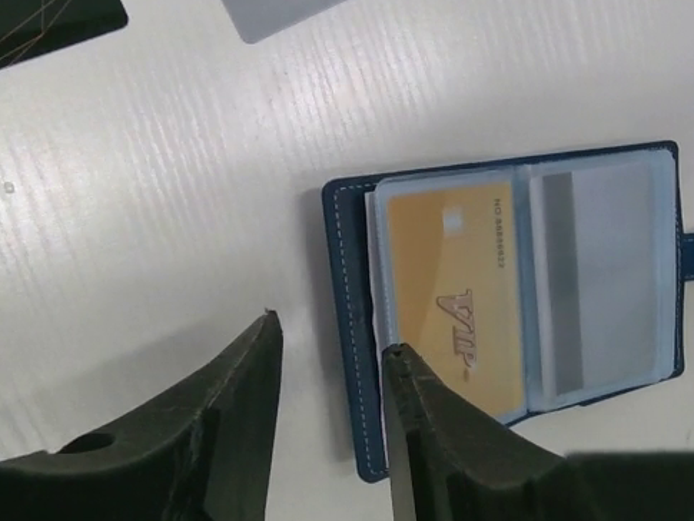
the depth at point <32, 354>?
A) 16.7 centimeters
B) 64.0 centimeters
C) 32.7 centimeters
A
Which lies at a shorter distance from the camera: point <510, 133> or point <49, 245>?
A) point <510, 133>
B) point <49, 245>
B
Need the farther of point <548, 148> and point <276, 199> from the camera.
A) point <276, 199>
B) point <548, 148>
B
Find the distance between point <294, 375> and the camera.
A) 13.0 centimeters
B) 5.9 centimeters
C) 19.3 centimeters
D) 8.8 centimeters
C
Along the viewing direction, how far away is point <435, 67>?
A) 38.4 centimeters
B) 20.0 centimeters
B
